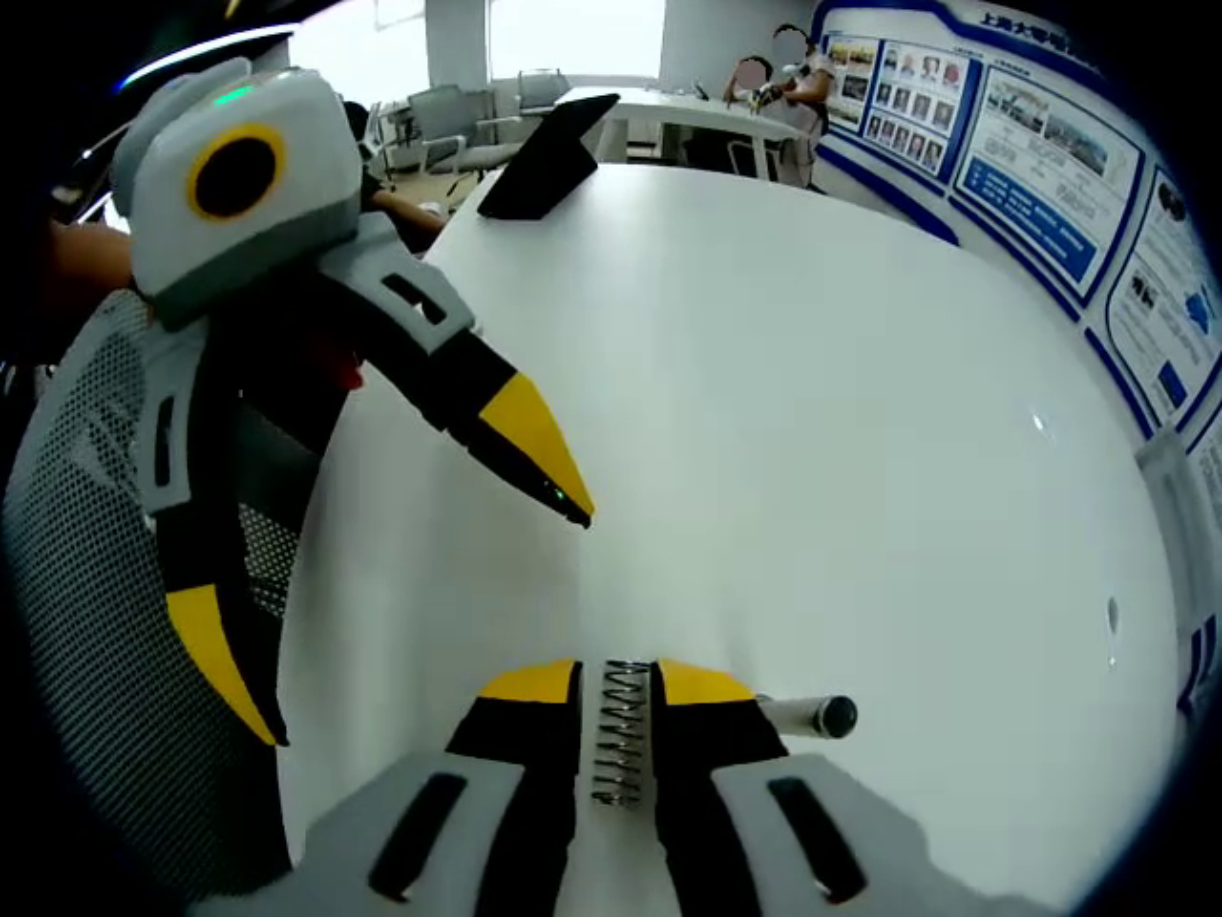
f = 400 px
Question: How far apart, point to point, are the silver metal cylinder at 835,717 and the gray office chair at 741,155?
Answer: 231.5 cm

